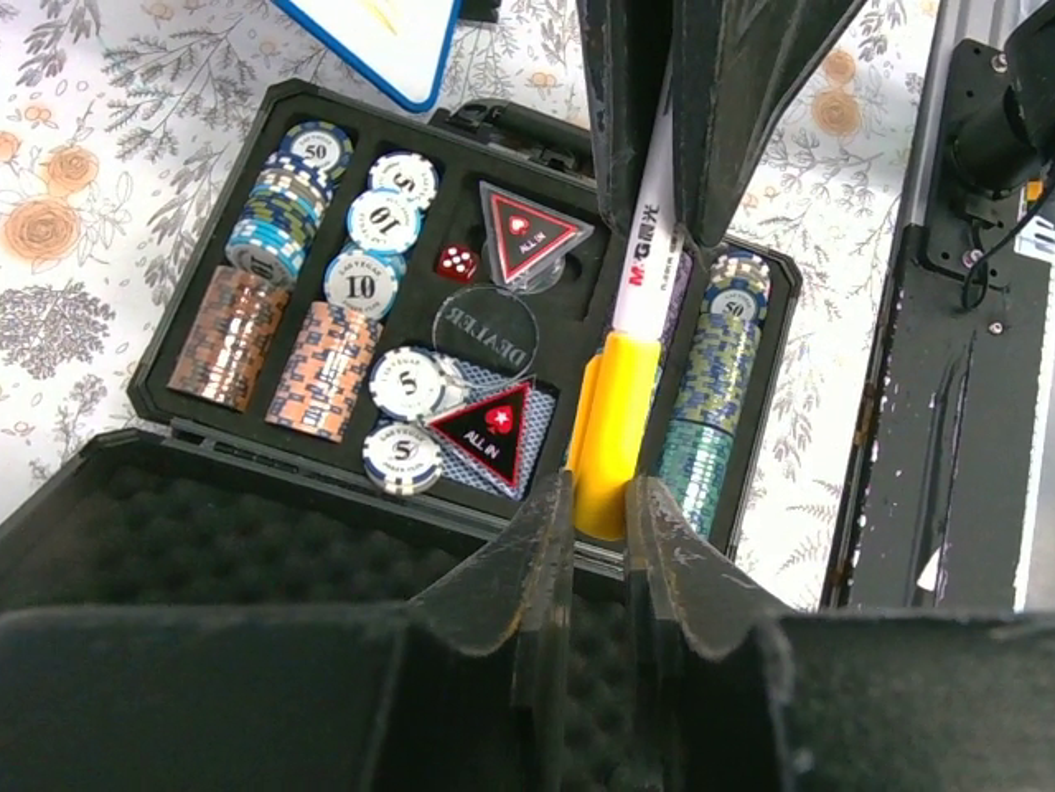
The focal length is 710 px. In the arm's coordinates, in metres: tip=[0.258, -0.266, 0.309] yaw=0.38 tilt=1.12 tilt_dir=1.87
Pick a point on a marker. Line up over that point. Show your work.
Marker: pixel (622, 370)
Where the gripper would land: (607, 492)
Offset right in the picture ≈ -0.001 m
Offset up in the picture ≈ 0.023 m
Picture right, in the arm's axes = (cos(yaw), sin(yaw)) = (cos(0.38), sin(0.38)) = (0.929, 0.371)
Picture up, in the arm's axes = (-sin(yaw), cos(yaw)) = (-0.371, 0.929)
Move = offset right × picture right + offset up × picture up = -0.001 × (0.929, 0.371) + 0.023 × (-0.371, 0.929) = (-0.009, 0.021) m
New position = tip + move = (0.258, -0.266) + (-0.009, 0.021) = (0.249, -0.245) m
Length of the move = √((-0.009)² + 0.021²) = 0.023 m
Lined up already (within 0.02 m)? 0.023 ≥ 0.02, so no
